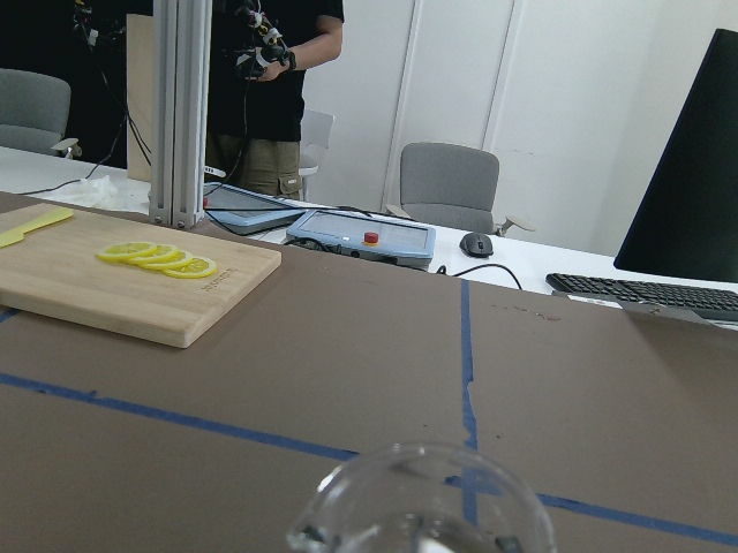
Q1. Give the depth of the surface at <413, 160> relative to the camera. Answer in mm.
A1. 2127 millimeters

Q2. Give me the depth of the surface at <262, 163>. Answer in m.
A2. 1.715 meters

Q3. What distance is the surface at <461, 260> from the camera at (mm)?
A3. 1130 millimeters

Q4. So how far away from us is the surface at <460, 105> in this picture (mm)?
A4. 2441 millimeters

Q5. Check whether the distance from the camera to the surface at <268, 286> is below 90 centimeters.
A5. yes

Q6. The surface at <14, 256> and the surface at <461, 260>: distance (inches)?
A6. 32.1 inches

